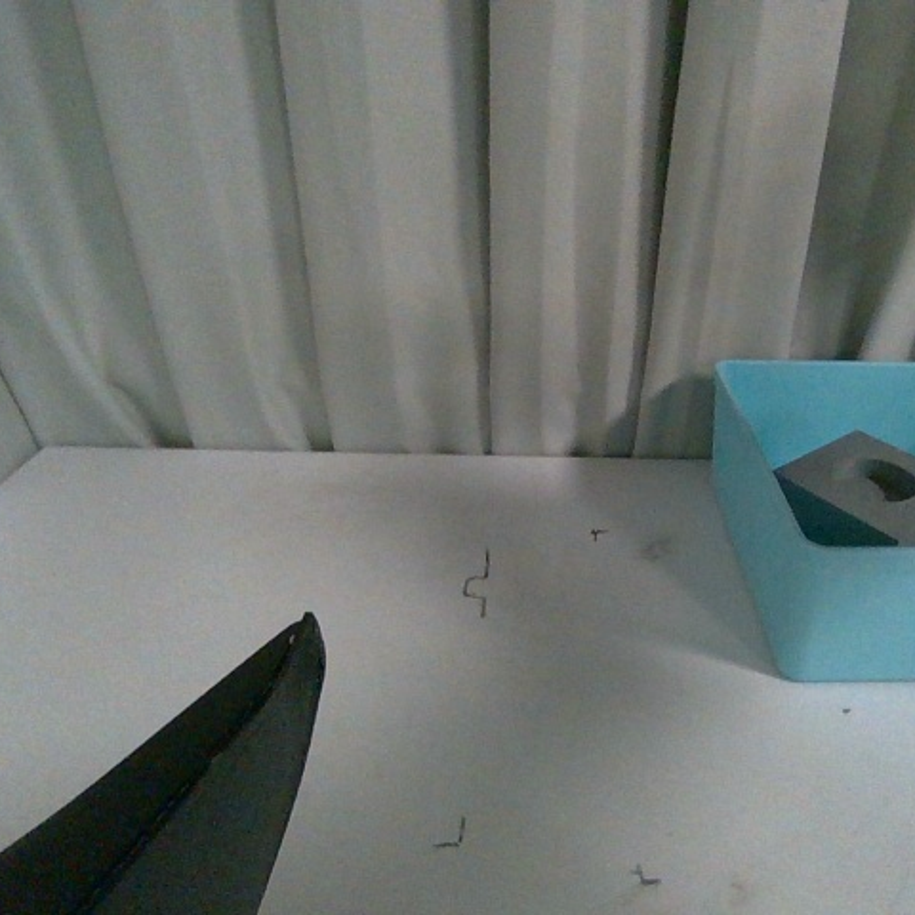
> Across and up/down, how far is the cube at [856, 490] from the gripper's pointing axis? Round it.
right by 7 in / down by 7 in
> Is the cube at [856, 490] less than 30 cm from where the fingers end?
nope
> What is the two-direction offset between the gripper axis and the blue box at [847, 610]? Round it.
right by 6 in / down by 8 in
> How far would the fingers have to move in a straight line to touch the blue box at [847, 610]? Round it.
~13 in
